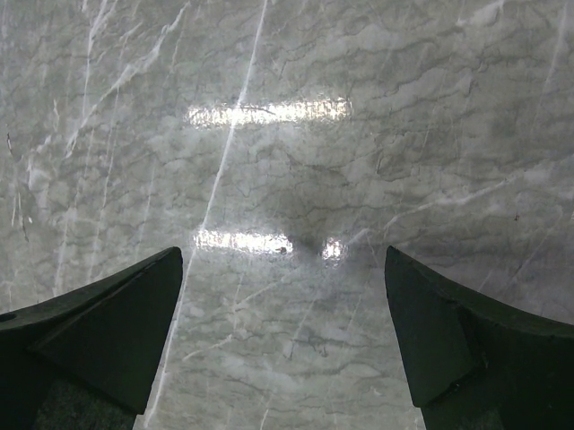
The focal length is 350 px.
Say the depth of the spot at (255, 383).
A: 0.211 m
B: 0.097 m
A: 0.211 m
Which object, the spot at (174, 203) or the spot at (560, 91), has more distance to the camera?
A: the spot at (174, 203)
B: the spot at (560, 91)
A: the spot at (174, 203)
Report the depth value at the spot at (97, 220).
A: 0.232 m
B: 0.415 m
A: 0.232 m
